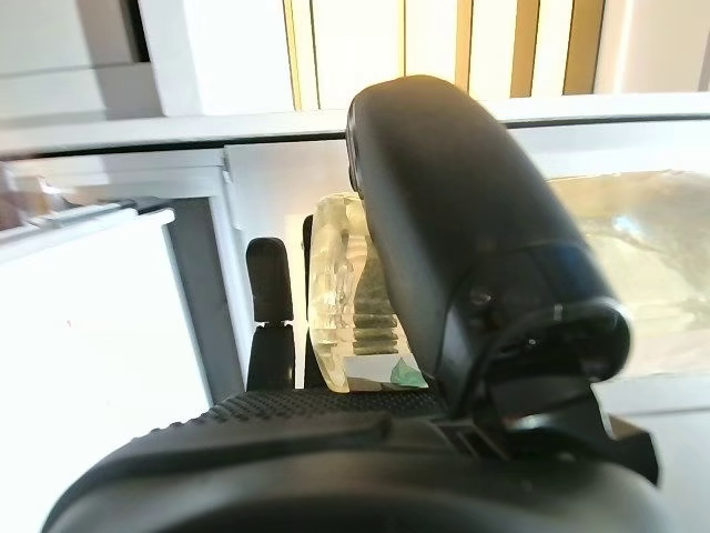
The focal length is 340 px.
Question: How far away does the surface at (178,415) sit from the point where this was shot in inches? Answer in JSON.
Answer: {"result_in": 22.8}

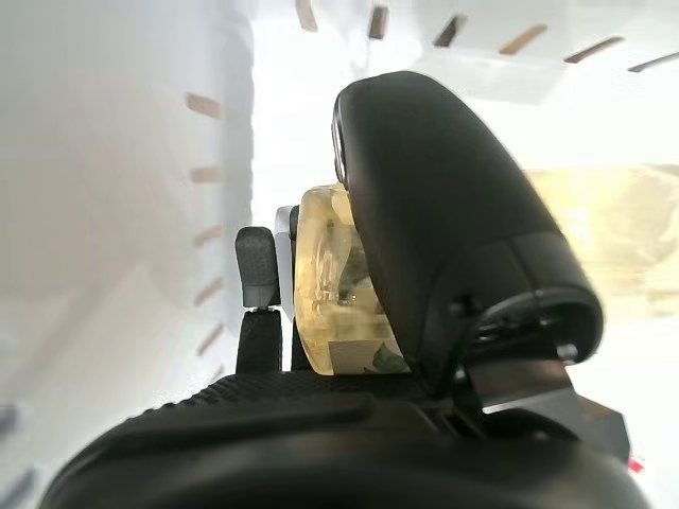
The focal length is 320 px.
Question: How far away does the surface at (529,408) sit from the point where this was shot in inches? Answer in JSON.
Answer: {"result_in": 1.9}

